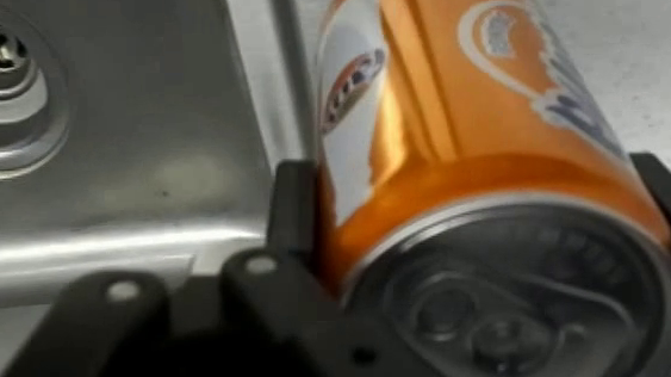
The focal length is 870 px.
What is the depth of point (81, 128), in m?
0.47
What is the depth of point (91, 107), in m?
0.47
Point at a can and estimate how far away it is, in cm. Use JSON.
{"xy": [496, 241], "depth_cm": 13.1}
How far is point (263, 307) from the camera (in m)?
0.11
